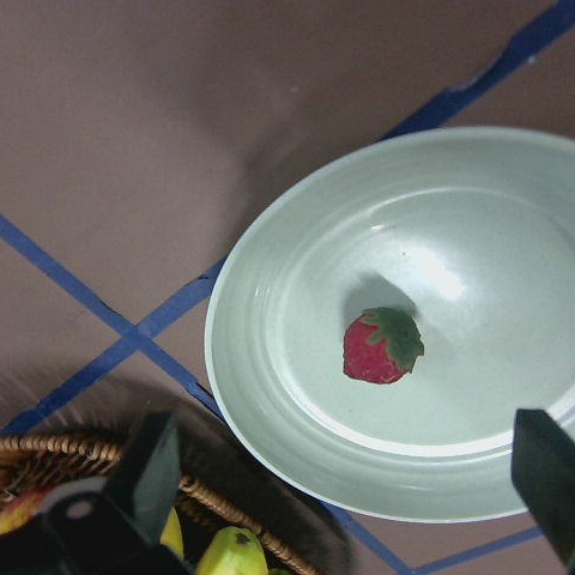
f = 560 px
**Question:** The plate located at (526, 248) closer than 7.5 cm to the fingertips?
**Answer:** No.

